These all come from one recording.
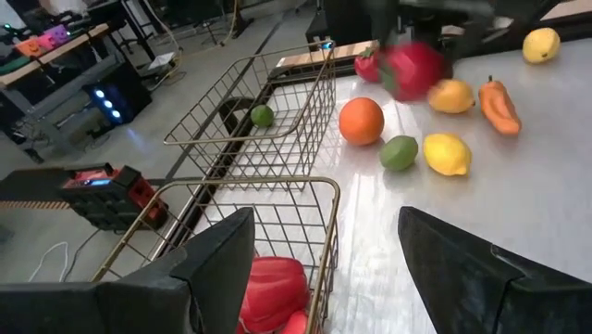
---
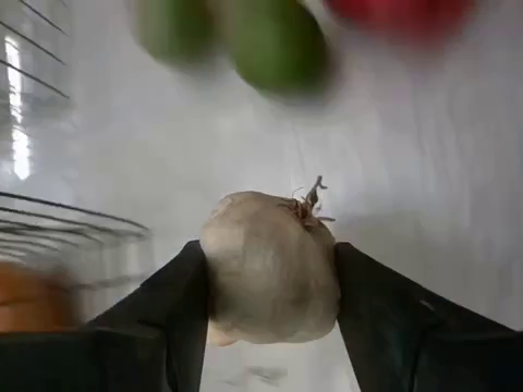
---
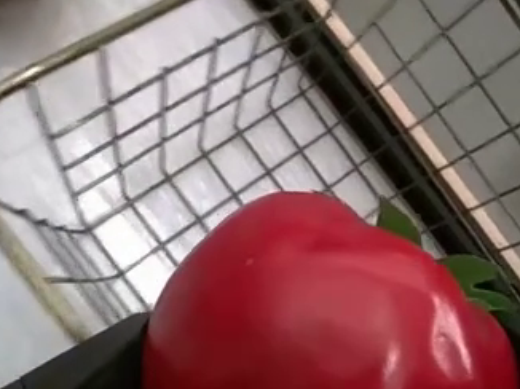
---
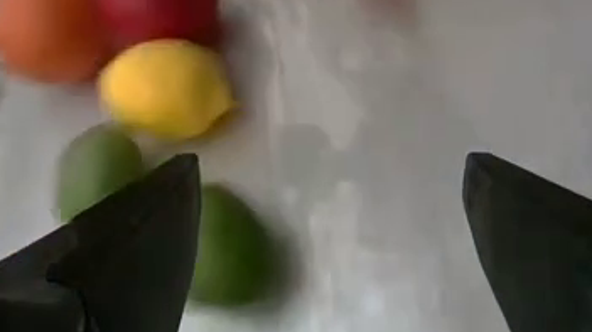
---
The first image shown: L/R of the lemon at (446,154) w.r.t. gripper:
right
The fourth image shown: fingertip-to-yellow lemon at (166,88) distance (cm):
16.2
